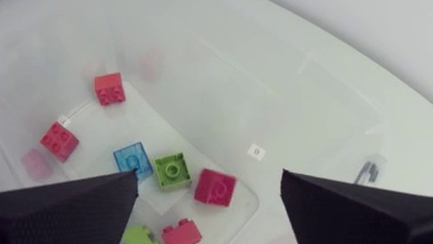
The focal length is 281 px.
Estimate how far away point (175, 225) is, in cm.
26.0
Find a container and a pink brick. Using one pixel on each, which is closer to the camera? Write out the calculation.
Container: pixel (236, 58), depth ~ 19.4 cm
Pink brick: pixel (214, 188), depth ~ 26.0 cm
Comparison: 19.4 < 26.0
Closer: container
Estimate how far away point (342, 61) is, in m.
0.41
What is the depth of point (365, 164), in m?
0.13
